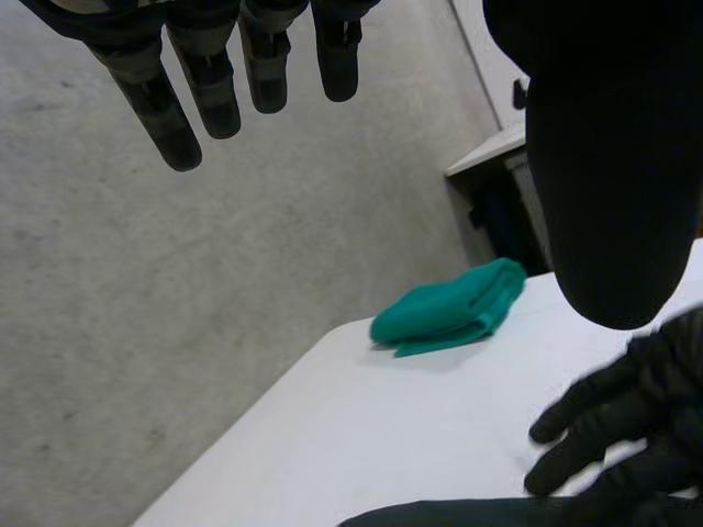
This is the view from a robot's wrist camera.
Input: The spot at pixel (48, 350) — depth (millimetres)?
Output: Close to 546 millimetres.
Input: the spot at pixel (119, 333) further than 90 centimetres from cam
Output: nope
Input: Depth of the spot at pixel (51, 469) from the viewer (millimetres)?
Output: The camera is 518 millimetres from the spot at pixel (51, 469).
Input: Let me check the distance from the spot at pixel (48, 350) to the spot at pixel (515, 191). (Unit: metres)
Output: Around 1.680 metres, point to point.
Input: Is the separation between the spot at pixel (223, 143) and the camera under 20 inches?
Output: nope
